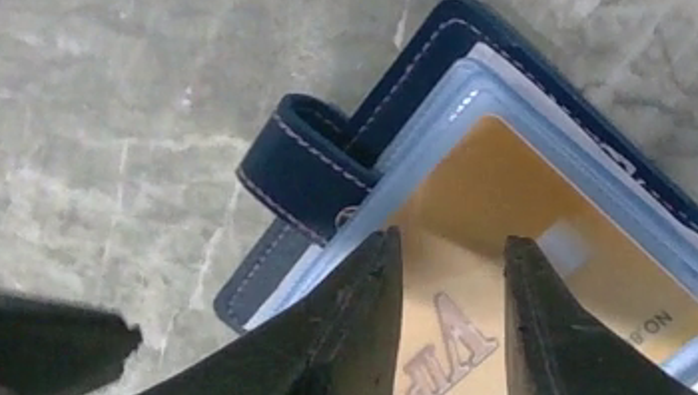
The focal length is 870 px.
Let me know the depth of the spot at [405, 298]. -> Roughly 170 mm.
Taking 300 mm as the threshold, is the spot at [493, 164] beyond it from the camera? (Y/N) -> N
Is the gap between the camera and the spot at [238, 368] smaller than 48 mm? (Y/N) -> N
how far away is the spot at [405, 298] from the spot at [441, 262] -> They're about 12 mm apart.
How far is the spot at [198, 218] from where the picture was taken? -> It's roughly 216 mm from the lens.
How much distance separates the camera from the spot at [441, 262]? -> About 163 mm.
